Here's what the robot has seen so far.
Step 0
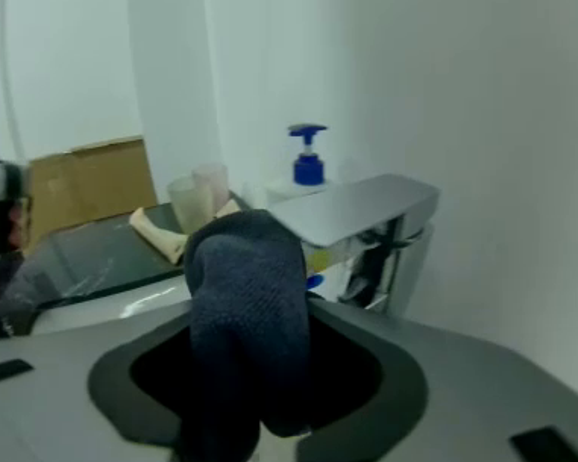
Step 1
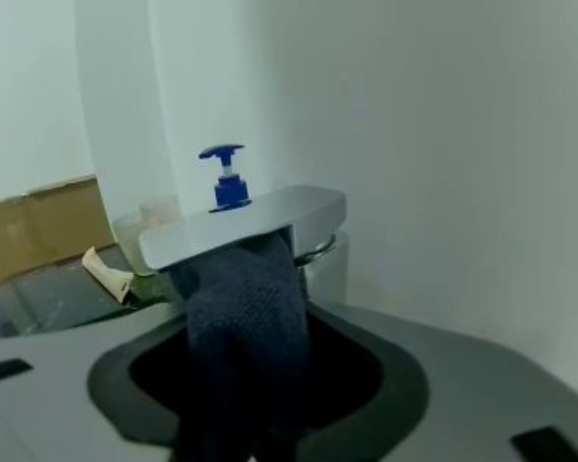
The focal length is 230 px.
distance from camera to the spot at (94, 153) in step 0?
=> 62.7 centimeters
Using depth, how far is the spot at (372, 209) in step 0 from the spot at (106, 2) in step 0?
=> 103.5 centimeters
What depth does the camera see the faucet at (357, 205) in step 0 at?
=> 11.3 centimeters
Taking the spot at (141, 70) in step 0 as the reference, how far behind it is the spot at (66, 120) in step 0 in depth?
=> 13.4 centimeters
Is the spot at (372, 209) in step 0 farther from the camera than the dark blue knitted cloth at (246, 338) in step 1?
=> Yes
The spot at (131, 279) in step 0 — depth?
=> 29.6 centimeters
